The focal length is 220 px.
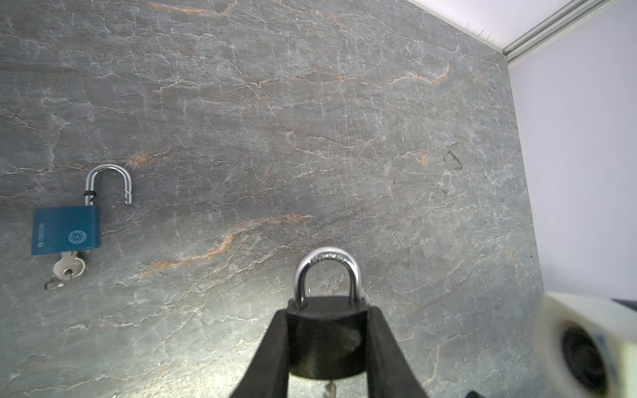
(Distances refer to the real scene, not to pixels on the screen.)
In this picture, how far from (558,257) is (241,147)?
62.4 centimetres

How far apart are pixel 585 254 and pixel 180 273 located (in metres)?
0.68

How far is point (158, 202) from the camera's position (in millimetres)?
221

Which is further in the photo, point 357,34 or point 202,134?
point 357,34

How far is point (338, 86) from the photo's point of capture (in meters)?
0.33

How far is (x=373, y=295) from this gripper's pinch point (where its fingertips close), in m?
0.22

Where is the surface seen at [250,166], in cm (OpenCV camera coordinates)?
(-8.4, -3.3, 26.2)

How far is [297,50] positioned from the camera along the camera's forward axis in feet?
1.03

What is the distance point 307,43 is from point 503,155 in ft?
1.47

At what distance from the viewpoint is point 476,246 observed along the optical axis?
1.282ft

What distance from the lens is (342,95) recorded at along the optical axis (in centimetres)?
33.1

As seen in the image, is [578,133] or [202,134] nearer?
[202,134]

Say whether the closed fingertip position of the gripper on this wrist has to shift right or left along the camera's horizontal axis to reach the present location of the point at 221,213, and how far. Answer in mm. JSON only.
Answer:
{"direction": "left", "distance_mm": 108}

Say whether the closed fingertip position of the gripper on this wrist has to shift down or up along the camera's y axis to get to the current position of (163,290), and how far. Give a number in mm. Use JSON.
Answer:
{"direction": "down", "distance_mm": 32}

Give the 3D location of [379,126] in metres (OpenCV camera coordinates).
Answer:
(0.088, -0.101, 0.349)

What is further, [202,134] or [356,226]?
[356,226]

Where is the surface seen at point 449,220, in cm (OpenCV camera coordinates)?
(21.2, 3.8, 37.4)

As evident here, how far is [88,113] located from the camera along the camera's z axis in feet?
0.69

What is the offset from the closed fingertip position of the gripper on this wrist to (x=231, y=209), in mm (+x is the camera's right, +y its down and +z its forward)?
(-99, -38, 152)

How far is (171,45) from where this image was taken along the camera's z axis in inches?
9.86

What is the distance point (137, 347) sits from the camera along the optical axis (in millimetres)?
197

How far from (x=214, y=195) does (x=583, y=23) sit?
2.558 ft

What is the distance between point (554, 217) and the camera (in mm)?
468

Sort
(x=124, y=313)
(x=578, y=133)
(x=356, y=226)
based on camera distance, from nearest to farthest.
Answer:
(x=124, y=313), (x=356, y=226), (x=578, y=133)

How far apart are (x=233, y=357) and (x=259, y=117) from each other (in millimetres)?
247

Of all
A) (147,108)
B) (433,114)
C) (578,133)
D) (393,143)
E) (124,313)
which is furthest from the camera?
(578,133)

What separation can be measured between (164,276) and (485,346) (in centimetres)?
46.4
